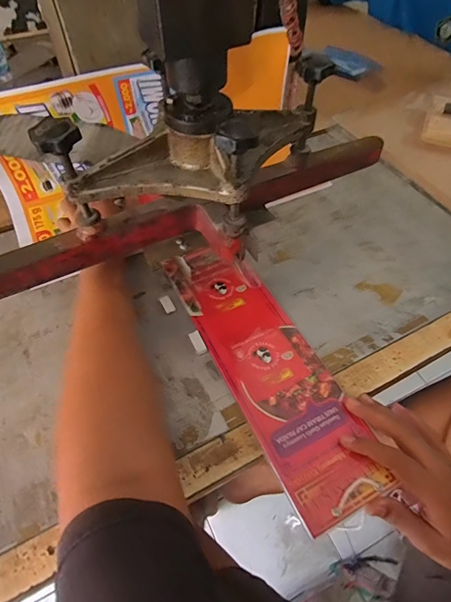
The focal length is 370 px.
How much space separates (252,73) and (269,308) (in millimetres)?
406

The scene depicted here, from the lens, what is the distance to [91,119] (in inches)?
21.18

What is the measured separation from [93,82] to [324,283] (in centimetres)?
41.3

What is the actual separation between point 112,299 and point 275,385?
19.5cm

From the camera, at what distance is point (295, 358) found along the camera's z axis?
411 mm

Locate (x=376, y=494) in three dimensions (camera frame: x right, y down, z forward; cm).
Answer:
(13.8, 17.6, 33.4)

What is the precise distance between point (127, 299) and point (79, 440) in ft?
0.574

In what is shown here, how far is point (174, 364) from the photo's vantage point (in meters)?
0.415

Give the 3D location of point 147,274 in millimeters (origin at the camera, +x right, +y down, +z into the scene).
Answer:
(-104, -36, 489)

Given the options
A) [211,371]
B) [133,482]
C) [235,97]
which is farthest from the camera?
[235,97]

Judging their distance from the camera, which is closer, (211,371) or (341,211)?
(211,371)

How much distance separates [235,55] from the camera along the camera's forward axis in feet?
1.899

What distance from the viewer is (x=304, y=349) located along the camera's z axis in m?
0.419

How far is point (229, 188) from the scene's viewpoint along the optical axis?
1.004 feet

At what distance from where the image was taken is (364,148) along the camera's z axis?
1.508 ft

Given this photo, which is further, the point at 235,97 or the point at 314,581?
the point at 314,581

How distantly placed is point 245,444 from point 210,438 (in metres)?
0.035

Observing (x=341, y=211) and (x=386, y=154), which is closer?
(x=341, y=211)

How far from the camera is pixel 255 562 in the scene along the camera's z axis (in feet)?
3.449

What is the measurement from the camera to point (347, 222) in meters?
0.550

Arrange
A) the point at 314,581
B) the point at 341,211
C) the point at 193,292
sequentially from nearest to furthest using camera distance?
1. the point at 193,292
2. the point at 341,211
3. the point at 314,581

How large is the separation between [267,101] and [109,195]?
0.432m

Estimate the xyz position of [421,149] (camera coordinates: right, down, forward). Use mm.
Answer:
(348, -267, 649)
